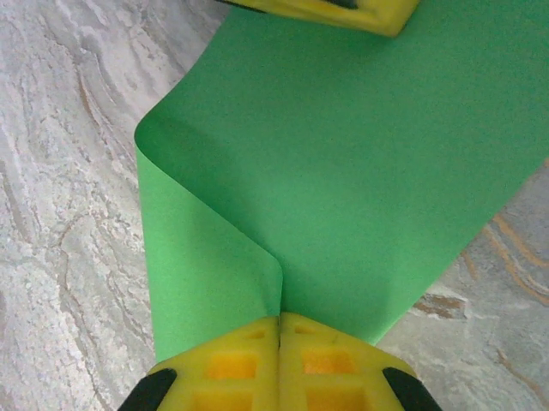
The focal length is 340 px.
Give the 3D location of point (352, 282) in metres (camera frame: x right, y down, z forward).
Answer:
(0.021, 0.020, 0.089)

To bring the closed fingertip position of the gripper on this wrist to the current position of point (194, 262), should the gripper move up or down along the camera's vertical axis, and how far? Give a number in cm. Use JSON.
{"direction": "up", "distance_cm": 1.8}

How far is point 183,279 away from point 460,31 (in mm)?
102

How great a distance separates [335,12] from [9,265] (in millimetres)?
164

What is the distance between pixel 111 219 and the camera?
0.125 m

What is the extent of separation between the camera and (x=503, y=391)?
0.080 metres

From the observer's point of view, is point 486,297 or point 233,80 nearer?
point 486,297

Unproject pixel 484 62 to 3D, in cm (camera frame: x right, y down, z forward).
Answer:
(4.9, -3.4, 7.8)

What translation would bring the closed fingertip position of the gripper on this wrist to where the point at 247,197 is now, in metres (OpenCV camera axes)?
(-0.009, -0.038, 0.007)

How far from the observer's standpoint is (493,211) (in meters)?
0.080

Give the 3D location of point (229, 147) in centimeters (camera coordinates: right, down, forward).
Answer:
(-1.4, -1.8, 10.3)

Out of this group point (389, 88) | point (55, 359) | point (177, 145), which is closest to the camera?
point (389, 88)

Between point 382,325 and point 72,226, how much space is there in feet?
0.394

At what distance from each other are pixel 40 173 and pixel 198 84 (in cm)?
8.4

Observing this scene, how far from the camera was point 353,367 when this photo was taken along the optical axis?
6.6cm

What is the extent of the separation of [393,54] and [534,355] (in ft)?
0.264

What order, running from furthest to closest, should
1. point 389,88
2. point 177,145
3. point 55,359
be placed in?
point 55,359 → point 177,145 → point 389,88

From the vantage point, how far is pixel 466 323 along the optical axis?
0.272 feet

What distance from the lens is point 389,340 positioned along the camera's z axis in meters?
0.090

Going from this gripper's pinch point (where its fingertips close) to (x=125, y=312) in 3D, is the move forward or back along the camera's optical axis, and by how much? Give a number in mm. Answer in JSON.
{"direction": "forward", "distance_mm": 28}

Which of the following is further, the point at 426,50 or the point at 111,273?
the point at 111,273

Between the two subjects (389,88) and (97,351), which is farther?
(97,351)

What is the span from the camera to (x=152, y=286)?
113 mm

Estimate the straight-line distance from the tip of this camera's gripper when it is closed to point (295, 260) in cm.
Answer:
2.0

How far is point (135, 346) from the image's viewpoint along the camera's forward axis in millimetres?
119

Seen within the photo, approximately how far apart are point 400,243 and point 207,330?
63 mm

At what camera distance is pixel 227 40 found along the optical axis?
10.5 cm
